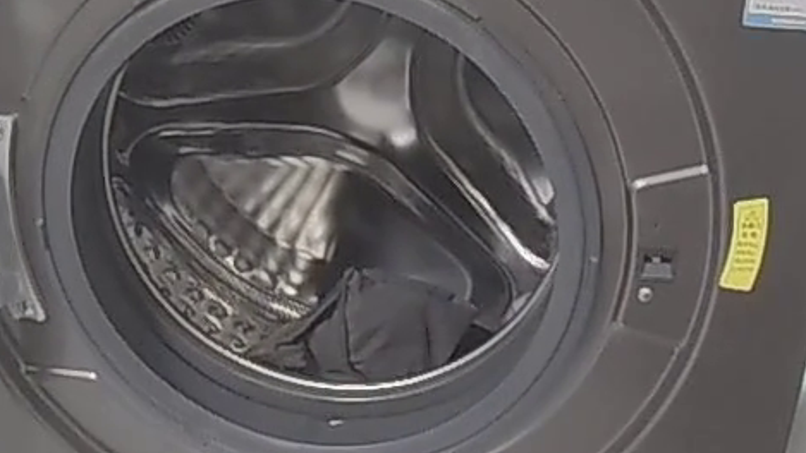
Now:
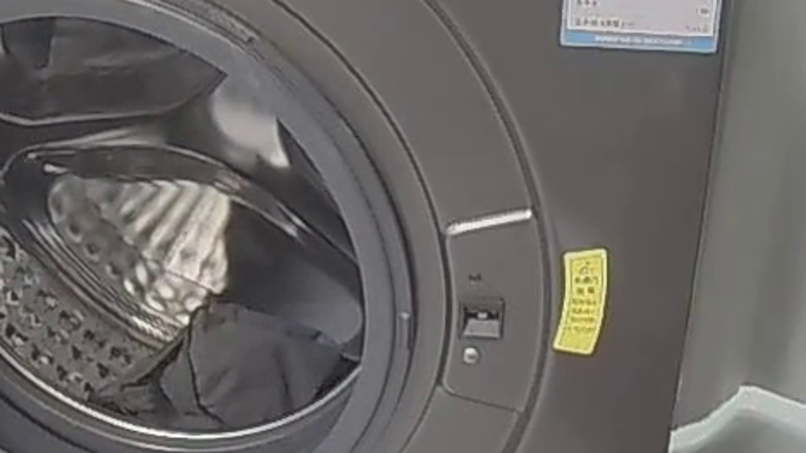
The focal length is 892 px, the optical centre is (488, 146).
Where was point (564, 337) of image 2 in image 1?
[728, 276]
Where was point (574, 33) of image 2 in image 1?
[754, 16]
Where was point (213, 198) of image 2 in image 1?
[338, 174]
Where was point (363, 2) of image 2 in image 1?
out of view
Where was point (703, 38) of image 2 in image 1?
out of view
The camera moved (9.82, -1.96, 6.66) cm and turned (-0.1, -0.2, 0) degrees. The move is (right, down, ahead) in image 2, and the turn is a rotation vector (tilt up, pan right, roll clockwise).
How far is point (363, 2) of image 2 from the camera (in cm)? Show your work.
In image 1: out of view, so can't triangulate
Depth by eye ≈ 37.5 cm
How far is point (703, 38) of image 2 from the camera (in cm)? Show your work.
In image 1: out of view, so can't triangulate
Depth by eye ≈ 36.8 cm
